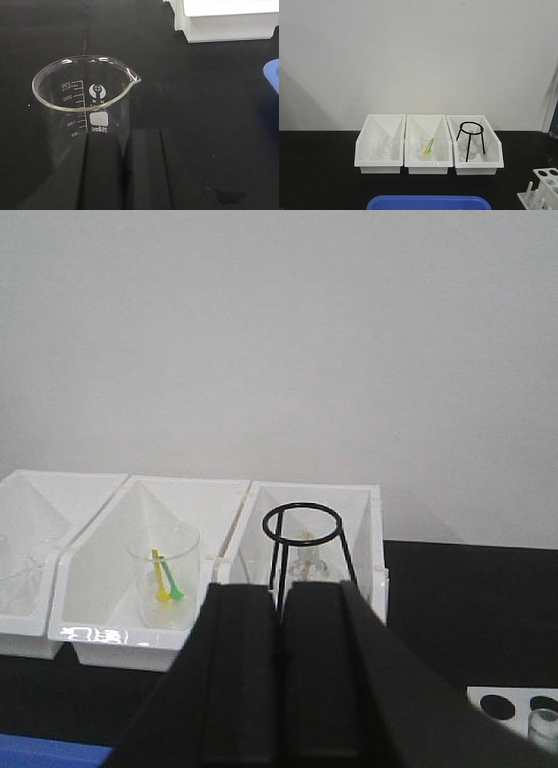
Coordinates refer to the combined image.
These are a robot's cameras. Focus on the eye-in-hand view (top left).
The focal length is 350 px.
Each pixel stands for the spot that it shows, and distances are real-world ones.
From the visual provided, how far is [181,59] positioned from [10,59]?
243 millimetres

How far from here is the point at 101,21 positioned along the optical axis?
1.946 ft

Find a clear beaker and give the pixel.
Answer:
[85,98]

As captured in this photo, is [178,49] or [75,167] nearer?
[75,167]

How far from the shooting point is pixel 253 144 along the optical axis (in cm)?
35.1

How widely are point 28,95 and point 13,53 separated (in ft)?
0.39

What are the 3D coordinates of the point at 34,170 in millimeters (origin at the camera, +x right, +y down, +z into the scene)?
(-96, 59, 320)

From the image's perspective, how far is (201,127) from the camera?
1.214 feet

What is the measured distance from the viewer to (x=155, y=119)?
1.242ft

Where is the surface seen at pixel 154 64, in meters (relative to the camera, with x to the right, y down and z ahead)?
(0.021, -0.055, 0.472)

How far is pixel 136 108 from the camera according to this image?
0.39 m

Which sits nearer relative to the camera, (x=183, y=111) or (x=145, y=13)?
(x=183, y=111)

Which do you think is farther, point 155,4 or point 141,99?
point 155,4

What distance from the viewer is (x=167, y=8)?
2.095 feet

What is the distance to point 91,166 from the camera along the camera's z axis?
93mm

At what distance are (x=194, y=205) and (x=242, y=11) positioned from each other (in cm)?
44.3

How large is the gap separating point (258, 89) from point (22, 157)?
27.9 centimetres

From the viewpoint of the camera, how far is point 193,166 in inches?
12.84
